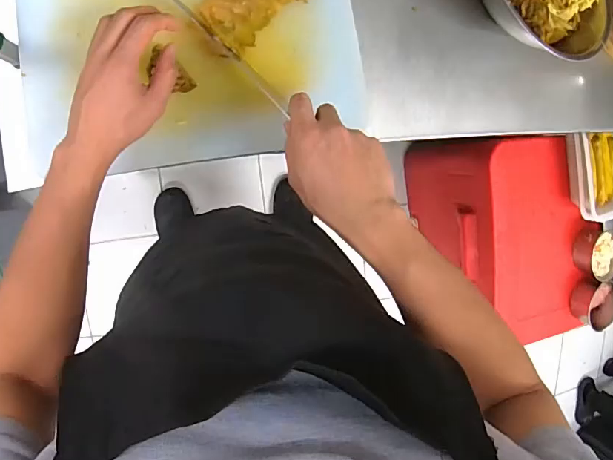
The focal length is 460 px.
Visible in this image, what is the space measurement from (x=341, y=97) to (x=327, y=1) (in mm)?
116

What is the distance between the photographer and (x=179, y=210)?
1300 millimetres

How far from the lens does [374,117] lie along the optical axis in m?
0.54

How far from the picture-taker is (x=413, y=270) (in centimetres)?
37.1

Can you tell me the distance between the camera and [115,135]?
0.35m

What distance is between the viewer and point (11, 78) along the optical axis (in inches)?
16.87

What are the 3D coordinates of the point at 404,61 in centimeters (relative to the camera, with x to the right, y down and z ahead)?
(12.9, -21.0, 54.1)

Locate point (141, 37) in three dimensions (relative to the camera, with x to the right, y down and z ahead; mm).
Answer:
(-131, -161, 334)

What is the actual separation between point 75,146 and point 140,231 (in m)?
1.00

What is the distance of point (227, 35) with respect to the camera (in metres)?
0.46

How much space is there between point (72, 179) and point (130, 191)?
3.181ft

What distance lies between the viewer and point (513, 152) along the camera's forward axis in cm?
90.8

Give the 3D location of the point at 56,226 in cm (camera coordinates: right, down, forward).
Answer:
(-20.2, -0.4, 33.1)

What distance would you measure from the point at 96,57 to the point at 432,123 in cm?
40.1

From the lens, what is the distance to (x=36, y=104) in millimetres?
434

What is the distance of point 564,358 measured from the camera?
68.24 inches
